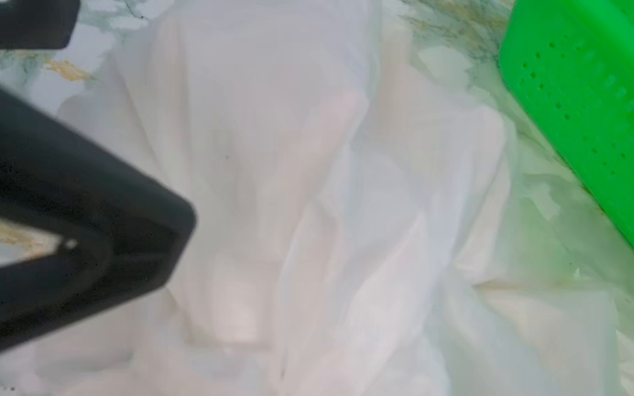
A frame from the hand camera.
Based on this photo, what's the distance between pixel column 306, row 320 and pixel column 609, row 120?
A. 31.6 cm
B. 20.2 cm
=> B
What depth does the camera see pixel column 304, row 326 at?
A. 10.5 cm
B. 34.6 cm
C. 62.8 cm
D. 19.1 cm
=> A
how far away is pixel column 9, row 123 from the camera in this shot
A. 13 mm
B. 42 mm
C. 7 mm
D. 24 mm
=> B
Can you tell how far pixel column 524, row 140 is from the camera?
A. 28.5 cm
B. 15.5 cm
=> A
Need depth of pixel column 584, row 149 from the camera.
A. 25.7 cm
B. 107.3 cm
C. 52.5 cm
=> A
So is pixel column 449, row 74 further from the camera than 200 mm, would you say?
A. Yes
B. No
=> A
